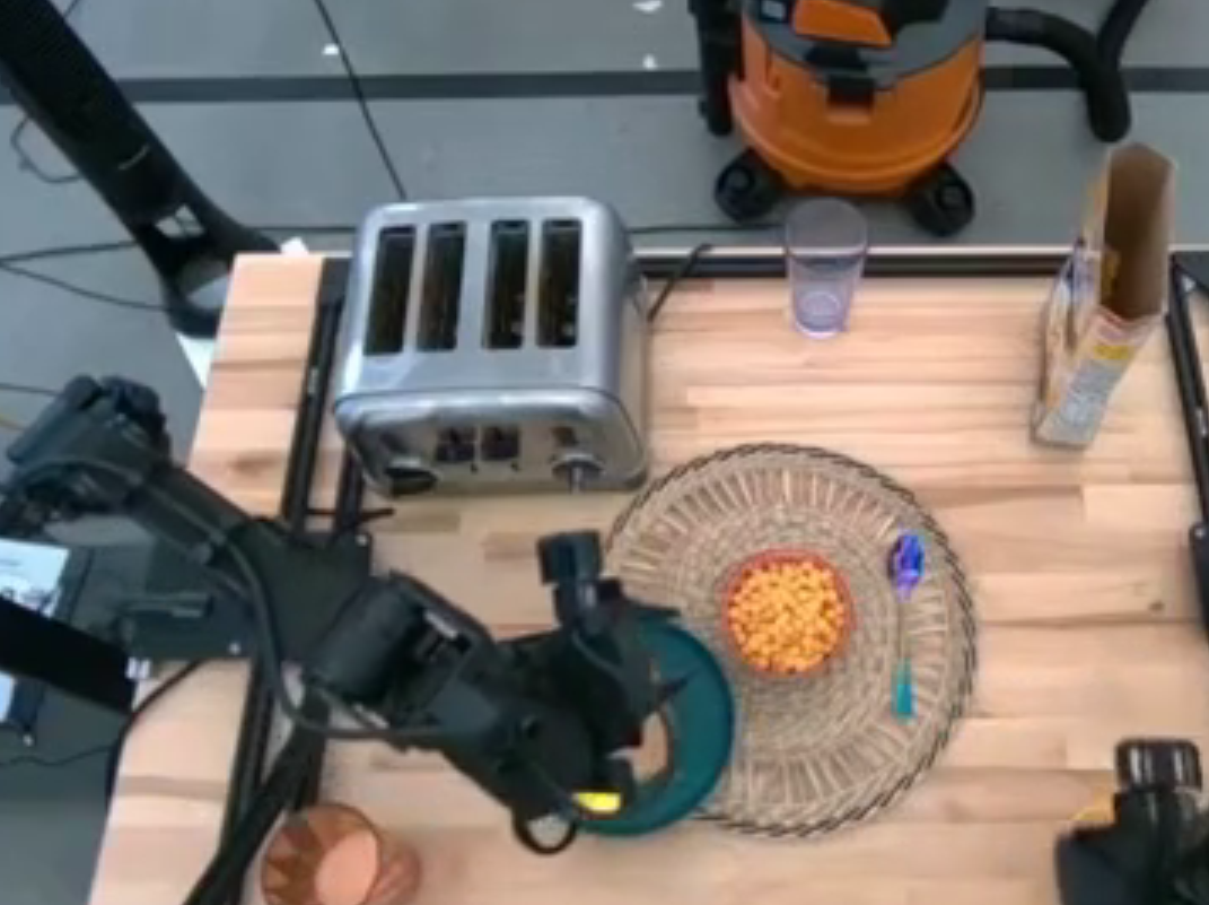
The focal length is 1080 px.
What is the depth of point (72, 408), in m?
0.673
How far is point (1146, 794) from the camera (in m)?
0.720
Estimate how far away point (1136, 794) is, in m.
0.722
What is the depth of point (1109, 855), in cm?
67.6
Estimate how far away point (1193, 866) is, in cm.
56.6
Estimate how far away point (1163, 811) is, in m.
0.718
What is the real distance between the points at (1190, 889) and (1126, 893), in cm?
9.7
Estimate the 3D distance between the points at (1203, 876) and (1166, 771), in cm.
15.7
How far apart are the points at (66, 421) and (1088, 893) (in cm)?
70.0
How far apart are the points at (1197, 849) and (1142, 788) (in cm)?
15.9
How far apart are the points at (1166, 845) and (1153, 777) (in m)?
0.068
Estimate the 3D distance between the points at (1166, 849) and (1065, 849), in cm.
6.2
